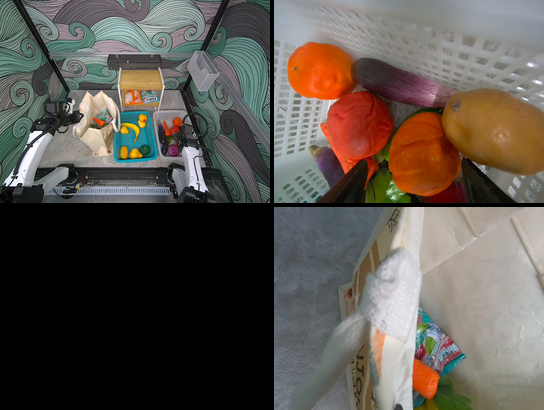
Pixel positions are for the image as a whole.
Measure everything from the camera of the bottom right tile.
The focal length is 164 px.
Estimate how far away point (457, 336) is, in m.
0.27
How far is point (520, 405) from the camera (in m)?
0.23
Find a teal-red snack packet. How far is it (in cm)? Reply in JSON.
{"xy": [436, 344], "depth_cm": 26.5}
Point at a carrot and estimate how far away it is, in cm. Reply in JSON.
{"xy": [425, 381], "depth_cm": 23.0}
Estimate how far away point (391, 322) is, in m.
0.08
